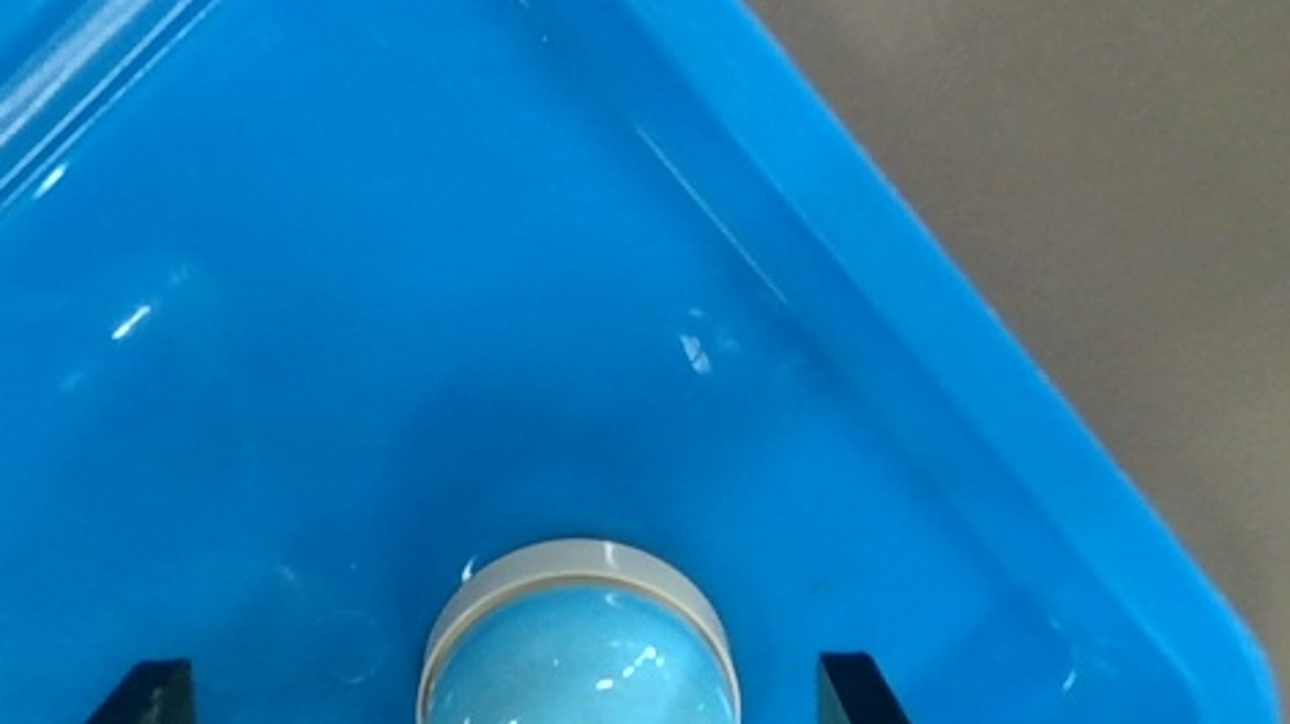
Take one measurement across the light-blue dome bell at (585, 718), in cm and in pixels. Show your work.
True size ≈ 6.1 cm
Endpoints: (416, 718), (742, 718)
Size in the image = 742 − 416 = 326 px
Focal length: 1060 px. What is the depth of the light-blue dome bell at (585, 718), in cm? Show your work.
Distance = focal length × true size / size in the image = 1060 × 6.1 / 326 = 19.8 cm
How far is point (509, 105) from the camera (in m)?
0.20
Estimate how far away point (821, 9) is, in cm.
19.5
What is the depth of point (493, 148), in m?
0.20
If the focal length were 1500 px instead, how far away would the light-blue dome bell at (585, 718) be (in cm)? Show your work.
Distance = focal length × true size / size in the image = 1500 × 6.1 / 326 = 28.1 cm
